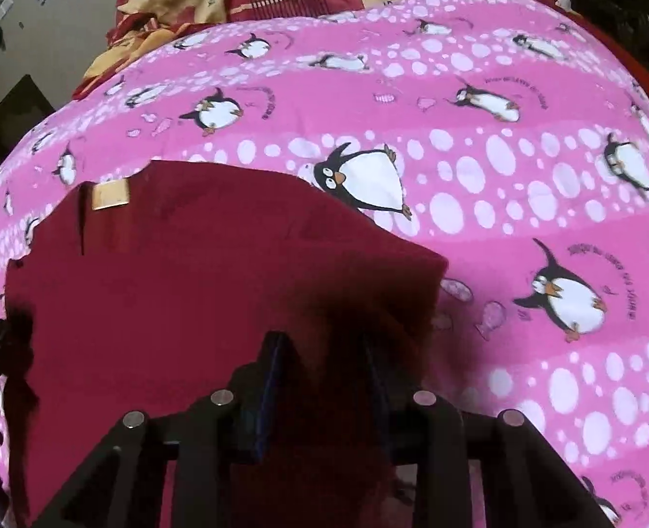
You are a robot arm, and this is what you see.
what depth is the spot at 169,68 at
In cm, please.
About 26 cm
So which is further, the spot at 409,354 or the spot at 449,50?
The spot at 449,50
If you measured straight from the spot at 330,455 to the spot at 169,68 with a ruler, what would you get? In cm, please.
About 39 cm
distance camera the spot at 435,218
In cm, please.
About 16 cm
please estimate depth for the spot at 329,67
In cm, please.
About 21 cm
